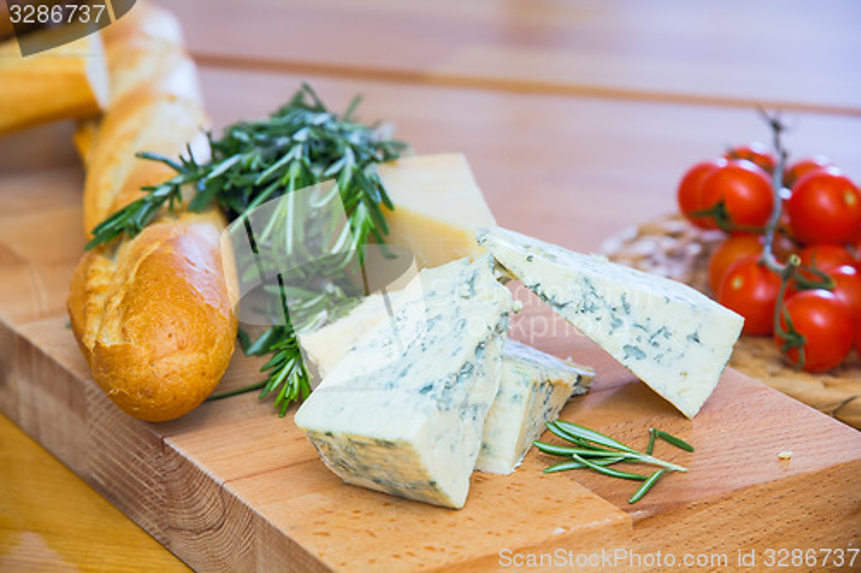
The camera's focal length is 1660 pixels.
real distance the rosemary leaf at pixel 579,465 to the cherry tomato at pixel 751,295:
6.9in
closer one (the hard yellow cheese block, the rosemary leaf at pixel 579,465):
the rosemary leaf
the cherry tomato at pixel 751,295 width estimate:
1.1in
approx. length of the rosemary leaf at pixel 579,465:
1.1in
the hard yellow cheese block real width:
1.9in
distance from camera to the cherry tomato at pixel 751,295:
29.0in
